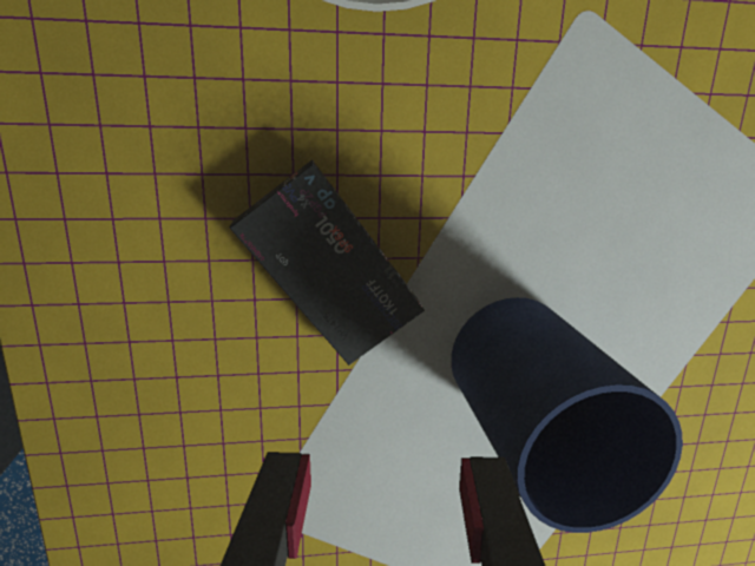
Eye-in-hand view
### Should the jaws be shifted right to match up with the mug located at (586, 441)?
yes

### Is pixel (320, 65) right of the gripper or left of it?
left

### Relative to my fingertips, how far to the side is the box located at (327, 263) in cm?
left: 3.3

